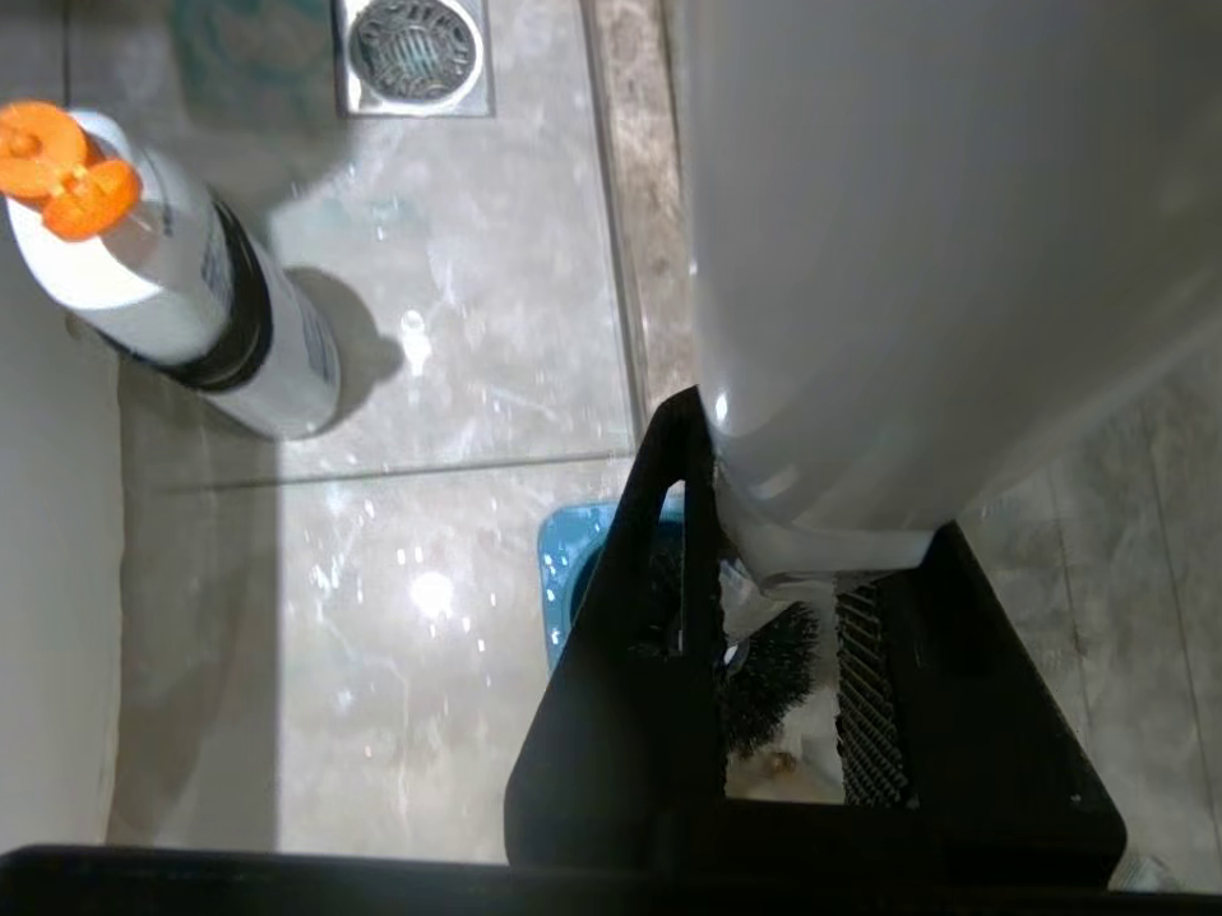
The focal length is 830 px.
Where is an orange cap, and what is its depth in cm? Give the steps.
Pixel: (33, 155)
Endpoints: (26, 202), (84, 132)
Size in the image = sqrt((84 - 26)^2 + (202 - 132)^2) = 91 px
Real size ≈ 2.8 cm
Depth = focal length * real size / size in the image = 830 * 2.8 / 91 = 25.5 cm
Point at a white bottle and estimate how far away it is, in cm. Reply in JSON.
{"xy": [142, 254], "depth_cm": 27.7}
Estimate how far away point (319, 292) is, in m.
0.515
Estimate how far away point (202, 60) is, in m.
0.522
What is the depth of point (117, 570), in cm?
46.7
